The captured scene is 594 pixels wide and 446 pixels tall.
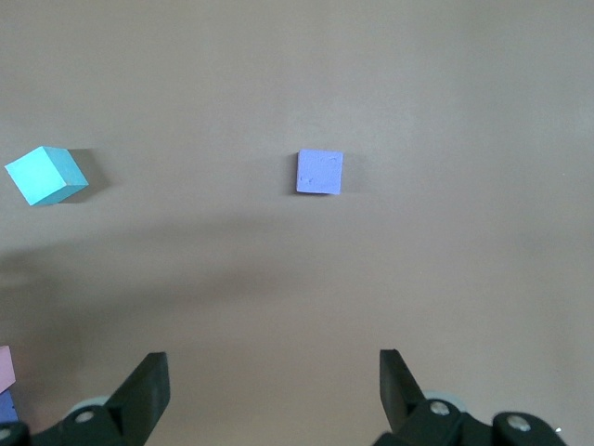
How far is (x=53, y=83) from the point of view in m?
0.528

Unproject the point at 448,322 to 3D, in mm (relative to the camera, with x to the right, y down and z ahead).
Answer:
(254, 167, 606)

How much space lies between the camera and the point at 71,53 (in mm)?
525

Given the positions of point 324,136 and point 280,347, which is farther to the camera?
point 280,347

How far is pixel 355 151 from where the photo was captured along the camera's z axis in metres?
0.563

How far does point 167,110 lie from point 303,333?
413 millimetres

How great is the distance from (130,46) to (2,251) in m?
0.372

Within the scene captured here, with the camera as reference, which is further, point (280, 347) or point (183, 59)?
point (280, 347)

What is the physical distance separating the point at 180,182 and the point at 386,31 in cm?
39.1

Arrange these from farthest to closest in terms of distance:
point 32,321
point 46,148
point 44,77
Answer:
1. point 32,321
2. point 44,77
3. point 46,148

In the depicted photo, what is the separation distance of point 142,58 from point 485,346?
0.724 m

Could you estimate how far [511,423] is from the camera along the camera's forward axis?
0.096 meters

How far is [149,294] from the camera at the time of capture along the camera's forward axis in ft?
1.883

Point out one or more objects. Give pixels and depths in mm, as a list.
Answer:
- cyan cube [45, 174]: 486 mm
- purple cube [318, 172]: 505 mm

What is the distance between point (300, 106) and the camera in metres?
0.550

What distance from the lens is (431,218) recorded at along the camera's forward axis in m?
0.582

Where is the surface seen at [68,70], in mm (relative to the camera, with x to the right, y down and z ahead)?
(-342, -229, 527)

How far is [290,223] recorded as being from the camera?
57.1cm
